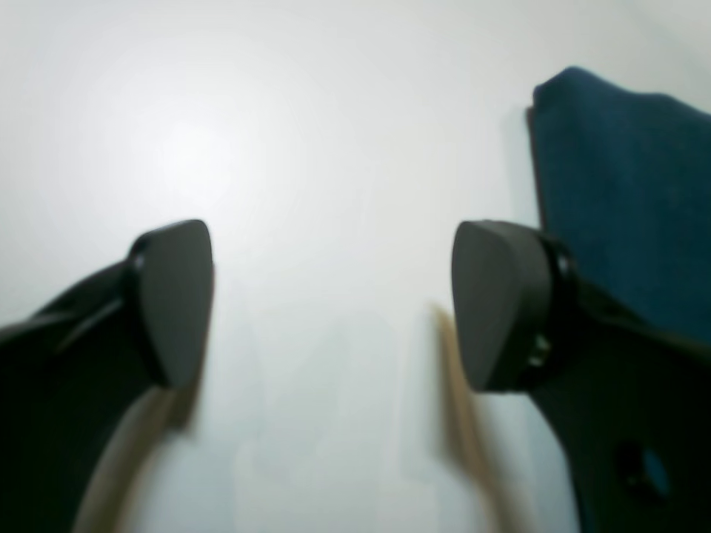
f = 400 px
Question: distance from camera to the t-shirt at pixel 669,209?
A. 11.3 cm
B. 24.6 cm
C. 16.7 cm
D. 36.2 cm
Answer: C

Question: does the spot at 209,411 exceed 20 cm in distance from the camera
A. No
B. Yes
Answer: A

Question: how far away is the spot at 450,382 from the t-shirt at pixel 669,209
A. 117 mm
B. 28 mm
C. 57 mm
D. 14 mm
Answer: A

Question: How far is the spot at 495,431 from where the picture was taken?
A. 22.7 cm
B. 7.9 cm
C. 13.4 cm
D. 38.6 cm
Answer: C

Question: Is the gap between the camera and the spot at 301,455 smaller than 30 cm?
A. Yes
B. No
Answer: A

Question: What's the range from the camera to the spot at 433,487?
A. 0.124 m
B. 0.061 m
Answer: A

